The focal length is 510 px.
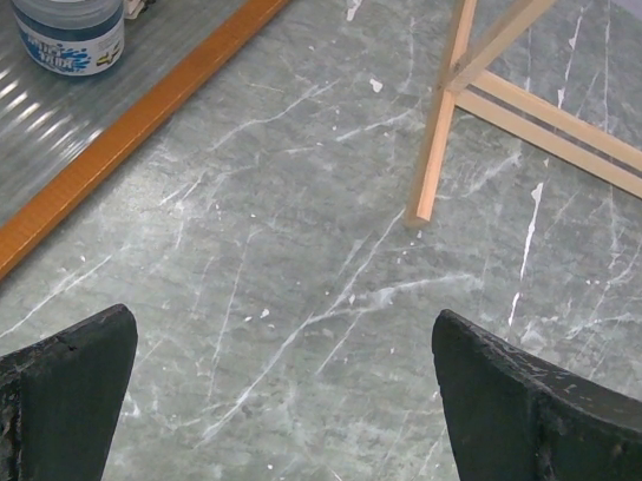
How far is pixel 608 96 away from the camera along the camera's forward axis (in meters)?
0.543

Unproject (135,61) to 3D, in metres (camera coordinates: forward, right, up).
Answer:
(0.371, -0.136, 0.131)

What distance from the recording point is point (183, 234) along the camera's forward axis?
0.351 meters

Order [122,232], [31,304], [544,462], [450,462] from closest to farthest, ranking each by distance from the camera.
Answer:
[544,462], [31,304], [122,232], [450,462]

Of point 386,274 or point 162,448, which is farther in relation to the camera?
point 386,274

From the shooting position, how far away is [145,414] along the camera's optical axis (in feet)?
1.021

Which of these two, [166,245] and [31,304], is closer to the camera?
[31,304]

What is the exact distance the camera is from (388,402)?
0.367 metres

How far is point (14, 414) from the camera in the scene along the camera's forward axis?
0.277 feet

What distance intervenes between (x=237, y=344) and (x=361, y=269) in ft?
0.364

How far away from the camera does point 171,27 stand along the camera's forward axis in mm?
389

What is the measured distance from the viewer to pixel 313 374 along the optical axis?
1.163 ft

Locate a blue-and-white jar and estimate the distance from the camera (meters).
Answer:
(67, 20), 0.289 meters

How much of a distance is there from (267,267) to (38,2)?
210 mm

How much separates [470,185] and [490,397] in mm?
366

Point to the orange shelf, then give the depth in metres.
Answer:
[99, 149], 0.331 metres

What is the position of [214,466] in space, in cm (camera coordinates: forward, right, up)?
(31.6, -6.8, -14.4)

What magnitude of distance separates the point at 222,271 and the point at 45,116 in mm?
159

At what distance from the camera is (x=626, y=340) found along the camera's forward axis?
46.0cm
